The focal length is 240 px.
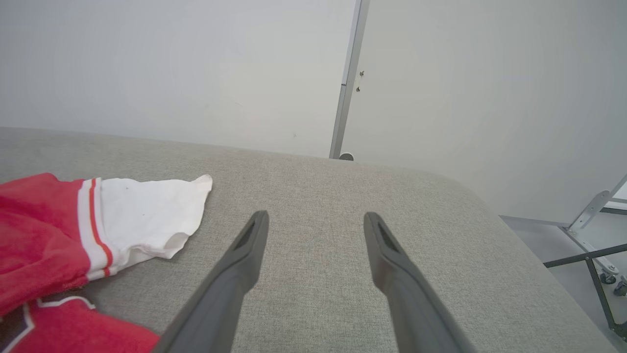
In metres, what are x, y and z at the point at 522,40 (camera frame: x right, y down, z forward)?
(0.483, -0.314, 0.526)

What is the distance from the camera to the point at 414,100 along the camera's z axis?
1.984ft

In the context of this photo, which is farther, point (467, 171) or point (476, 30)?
point (467, 171)

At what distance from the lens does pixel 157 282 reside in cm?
18.2

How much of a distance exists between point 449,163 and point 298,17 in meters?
0.571

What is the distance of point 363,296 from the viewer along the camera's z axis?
7.76 inches

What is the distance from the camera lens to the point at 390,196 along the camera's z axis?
336 mm

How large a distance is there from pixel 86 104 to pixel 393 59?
2.390ft

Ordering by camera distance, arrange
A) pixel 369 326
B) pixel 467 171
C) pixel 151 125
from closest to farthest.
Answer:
pixel 369 326
pixel 151 125
pixel 467 171

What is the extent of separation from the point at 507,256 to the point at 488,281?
6.8 cm

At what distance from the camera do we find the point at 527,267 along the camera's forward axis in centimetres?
26.7

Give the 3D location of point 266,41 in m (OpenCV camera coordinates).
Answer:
(-0.096, -0.281, 0.496)

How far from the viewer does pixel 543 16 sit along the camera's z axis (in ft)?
1.633

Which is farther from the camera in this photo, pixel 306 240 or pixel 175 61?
pixel 175 61

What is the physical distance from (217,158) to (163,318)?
234mm

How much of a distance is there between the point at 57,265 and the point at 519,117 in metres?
0.892

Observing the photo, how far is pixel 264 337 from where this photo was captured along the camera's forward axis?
16.4 cm

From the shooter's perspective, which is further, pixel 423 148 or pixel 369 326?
pixel 423 148

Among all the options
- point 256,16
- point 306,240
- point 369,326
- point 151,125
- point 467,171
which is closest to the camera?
point 369,326

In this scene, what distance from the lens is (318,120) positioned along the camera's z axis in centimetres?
60.9

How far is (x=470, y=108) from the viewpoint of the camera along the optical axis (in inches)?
24.30

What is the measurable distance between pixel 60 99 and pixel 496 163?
1.170 m

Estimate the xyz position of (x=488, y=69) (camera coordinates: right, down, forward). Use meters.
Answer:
(0.422, -0.258, 0.563)
